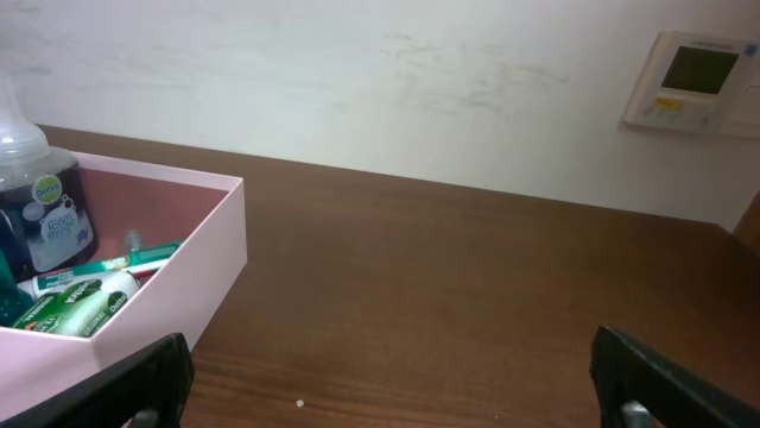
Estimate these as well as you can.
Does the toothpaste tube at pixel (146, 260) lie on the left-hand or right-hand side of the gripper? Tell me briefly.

Compared with the jaws, the toothpaste tube at pixel (146, 260) is off to the left.

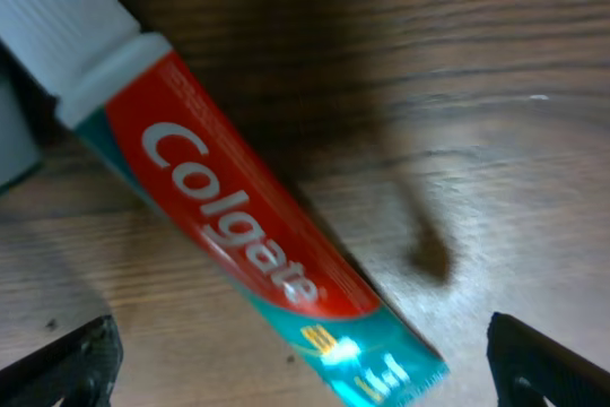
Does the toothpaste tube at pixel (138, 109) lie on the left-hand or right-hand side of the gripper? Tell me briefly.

Compared with the jaws, the toothpaste tube at pixel (138, 109) is off to the left.

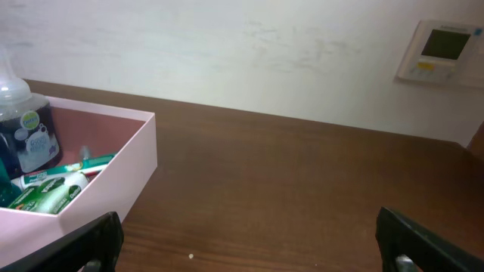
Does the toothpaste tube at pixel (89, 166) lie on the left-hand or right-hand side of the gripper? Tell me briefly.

Compared with the jaws, the toothpaste tube at pixel (89, 166) is off to the left.

